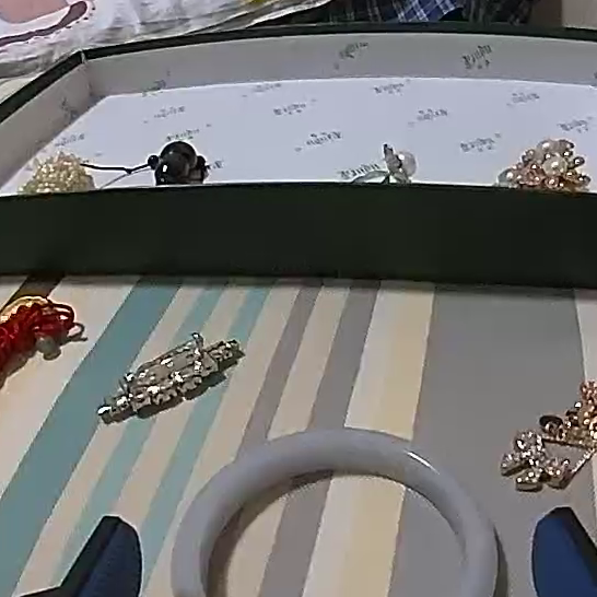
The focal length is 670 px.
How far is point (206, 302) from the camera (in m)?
0.219
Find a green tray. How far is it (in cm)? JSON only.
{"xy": [309, 244], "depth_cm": 21.3}
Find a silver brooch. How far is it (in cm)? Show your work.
Pixel: (173, 377)
Opposite edges: (101, 418), (237, 342)
Apparent size = √((237 − 101)² + (418 − 342)²) = 156 px
Physical size ≈ 4.6 cm
Depth = focal length × physical size / apparent size = 670 × 4.6 / 156 = 19.8 cm
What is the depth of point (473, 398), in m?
0.178
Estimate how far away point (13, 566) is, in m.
0.145
